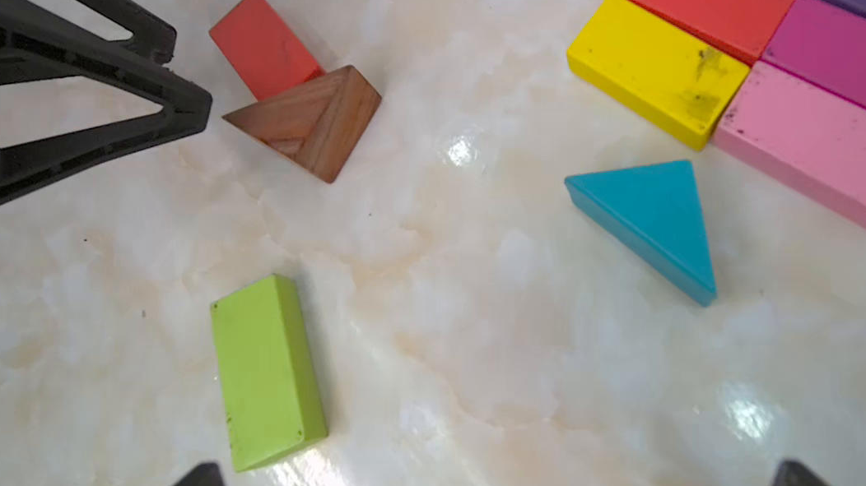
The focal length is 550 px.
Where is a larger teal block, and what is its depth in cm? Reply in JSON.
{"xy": [643, 201], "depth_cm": 17.4}
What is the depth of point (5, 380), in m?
0.24
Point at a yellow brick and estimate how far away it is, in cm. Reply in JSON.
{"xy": [654, 68], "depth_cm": 20.3}
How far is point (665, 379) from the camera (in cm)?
18.4
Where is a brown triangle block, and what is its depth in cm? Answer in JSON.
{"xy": [309, 122], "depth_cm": 21.6}
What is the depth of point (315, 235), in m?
0.23
